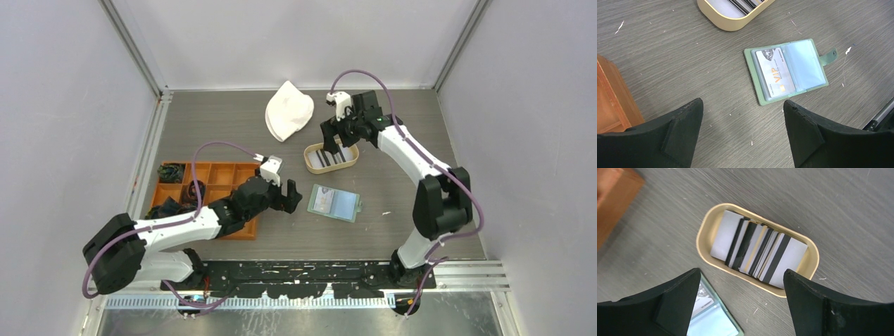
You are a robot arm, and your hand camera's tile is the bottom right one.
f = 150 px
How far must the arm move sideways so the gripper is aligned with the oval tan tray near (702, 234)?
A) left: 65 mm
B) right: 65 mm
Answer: A
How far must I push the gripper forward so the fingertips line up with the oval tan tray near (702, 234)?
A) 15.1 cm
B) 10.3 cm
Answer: B
